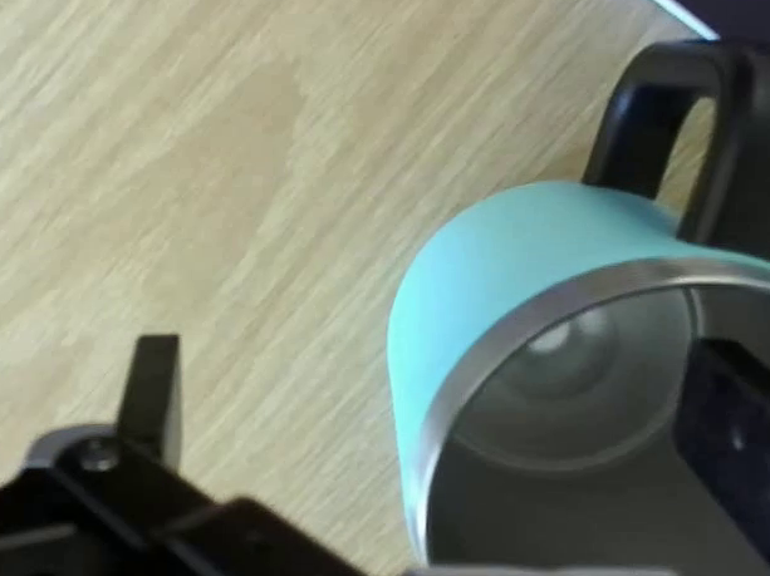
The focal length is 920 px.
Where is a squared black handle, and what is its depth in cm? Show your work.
Location: (768, 138)
Opposite edges: (680, 239), (746, 41)
Span in pixels = √((746 - 680)² + (239 - 41)²) = 209 px
True span ≈ 3.8 cm
Distance = focal length × true span / span in pixels = 920 × 3.8 / 209 = 16.7 cm
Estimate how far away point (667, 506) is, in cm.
23.6
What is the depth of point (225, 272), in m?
0.277
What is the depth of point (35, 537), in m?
0.110
